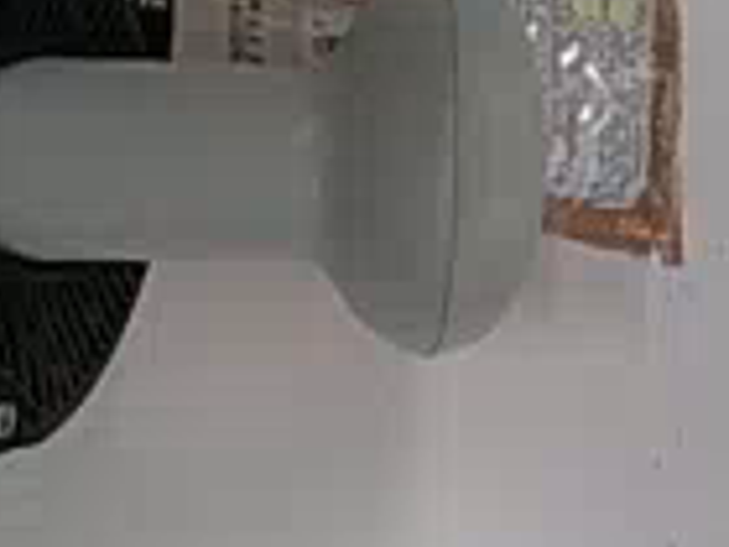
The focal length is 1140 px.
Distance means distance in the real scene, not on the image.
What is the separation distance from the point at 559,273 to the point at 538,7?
0.105 m

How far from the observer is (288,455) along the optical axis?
310 mm

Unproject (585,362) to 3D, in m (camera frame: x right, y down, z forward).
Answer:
(0.072, 0.028, 0.364)

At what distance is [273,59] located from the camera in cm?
24.2

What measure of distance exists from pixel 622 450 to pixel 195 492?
5.85 inches

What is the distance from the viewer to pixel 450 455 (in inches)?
13.28

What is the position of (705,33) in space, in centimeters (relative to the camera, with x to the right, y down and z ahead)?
(12.3, -8.6, 38.9)

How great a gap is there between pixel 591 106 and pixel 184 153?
0.444 feet

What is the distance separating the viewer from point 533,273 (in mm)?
350

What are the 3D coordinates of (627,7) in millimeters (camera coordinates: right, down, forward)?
(71, -72, 295)

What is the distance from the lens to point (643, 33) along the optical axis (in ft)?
0.987

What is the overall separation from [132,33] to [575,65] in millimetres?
118

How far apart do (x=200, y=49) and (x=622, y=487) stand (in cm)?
21.8

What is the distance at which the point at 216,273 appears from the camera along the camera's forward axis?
29.7 centimetres

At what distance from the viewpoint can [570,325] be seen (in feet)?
1.180

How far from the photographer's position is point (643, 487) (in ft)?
1.244

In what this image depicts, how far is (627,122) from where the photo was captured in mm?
302
